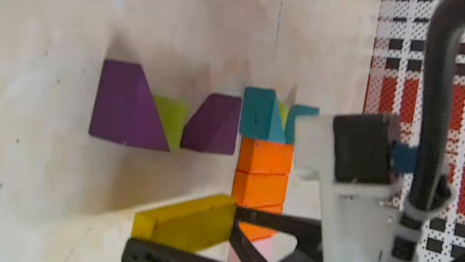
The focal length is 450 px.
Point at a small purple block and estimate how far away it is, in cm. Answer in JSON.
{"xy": [211, 129], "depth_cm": 32.7}
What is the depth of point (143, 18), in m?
0.28
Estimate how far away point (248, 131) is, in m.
0.39
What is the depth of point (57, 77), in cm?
23.0
